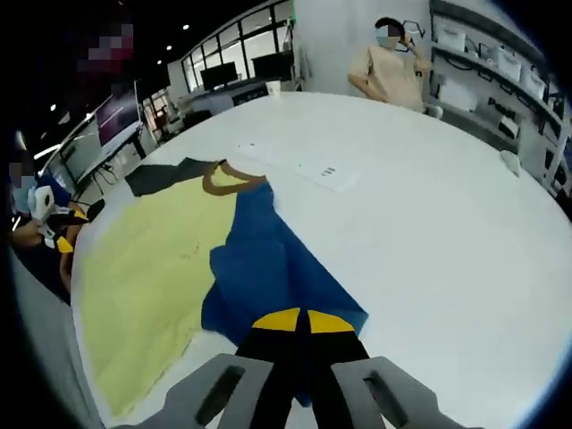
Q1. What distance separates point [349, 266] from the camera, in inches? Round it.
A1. Close to 6 in.

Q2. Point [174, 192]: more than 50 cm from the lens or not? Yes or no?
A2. no

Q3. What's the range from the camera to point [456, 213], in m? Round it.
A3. I'd estimate 0.18 m.

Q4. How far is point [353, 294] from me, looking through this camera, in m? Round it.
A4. That's 0.14 m.

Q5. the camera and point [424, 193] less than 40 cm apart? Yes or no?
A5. yes

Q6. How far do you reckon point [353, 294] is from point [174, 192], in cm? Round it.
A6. Estimated: 24 cm.

